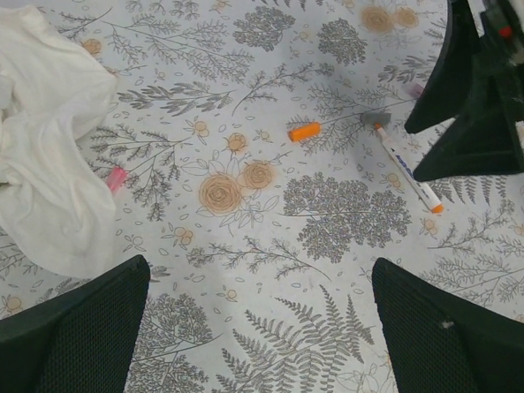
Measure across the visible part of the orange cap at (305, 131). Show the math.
Real span ~ 3.3 cm
Endpoints: (289, 137), (319, 127)
Span in pixels = sqrt((319 - 289)**2 + (137 - 127)**2) = 32 px
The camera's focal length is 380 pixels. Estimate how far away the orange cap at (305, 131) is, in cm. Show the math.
Depth = focal length * real span / span in pixels = 380 * 3.3 / 32 = 39.2 cm
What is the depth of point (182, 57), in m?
0.388
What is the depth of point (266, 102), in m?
0.390
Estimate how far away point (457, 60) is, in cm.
29.7
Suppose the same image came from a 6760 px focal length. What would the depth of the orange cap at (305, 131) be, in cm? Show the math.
Depth = focal length * real span / span in pixels = 6760 * 3.3 / 32 = 697.1 cm
